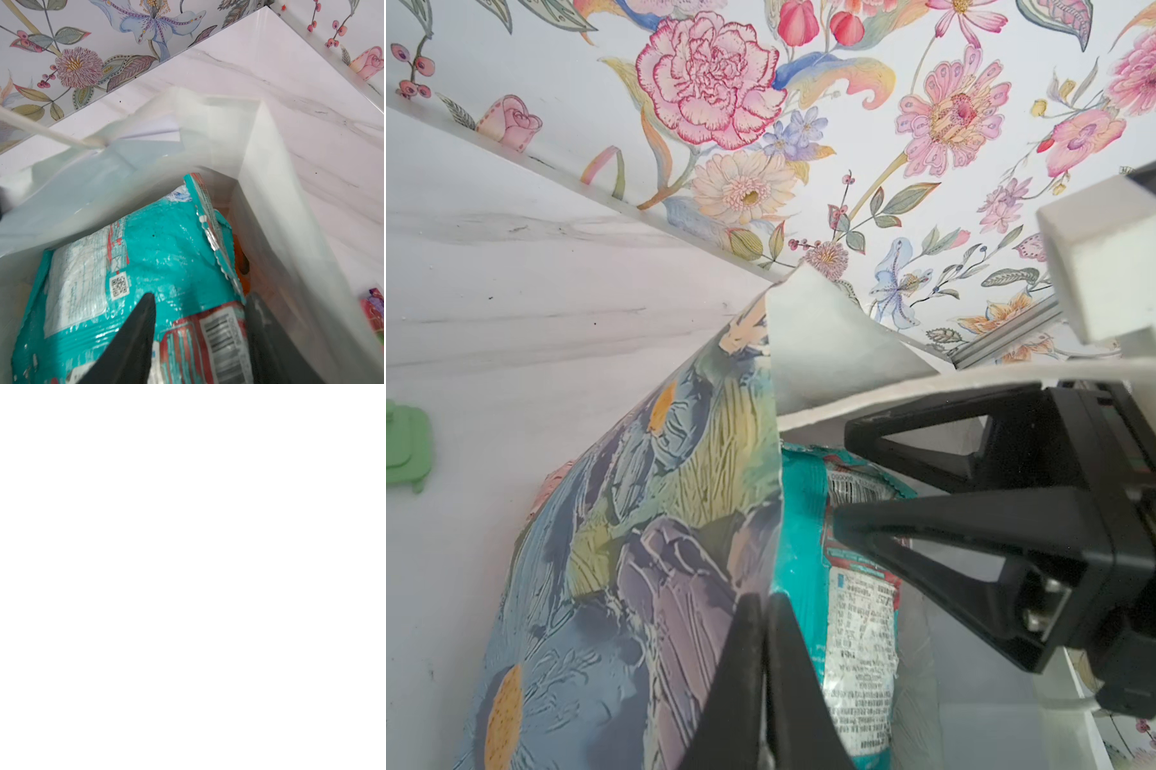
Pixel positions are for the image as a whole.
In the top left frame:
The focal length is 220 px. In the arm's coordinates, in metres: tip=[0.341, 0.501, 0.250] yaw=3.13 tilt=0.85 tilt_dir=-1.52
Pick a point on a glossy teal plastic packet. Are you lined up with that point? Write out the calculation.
Glossy teal plastic packet: pixel (165, 245)
Spot straight below the gripper: (199, 299)
Error right in the picture ≈ -0.019 m
Error up in the picture ≈ 0.026 m
Picture right, in the arm's axes = (cos(yaw), sin(yaw)) = (cos(3.13), sin(3.13)) = (-1.000, 0.012)
Picture up, in the arm's axes = (-sin(yaw), cos(yaw)) = (-0.012, -1.000)
Move = error right × picture right + error up × picture up = -0.019 × (-1.000, 0.012) + 0.026 × (-0.012, -1.000) = (0.019, -0.026) m
Goal = tip + move = (0.341, 0.501) + (0.019, -0.026) = (0.360, 0.475) m
Distance to move = √(0.019² + (-0.026)²) = 0.032 m
Lined up (within 0.02 m)? 0.032 ≥ 0.02, so no
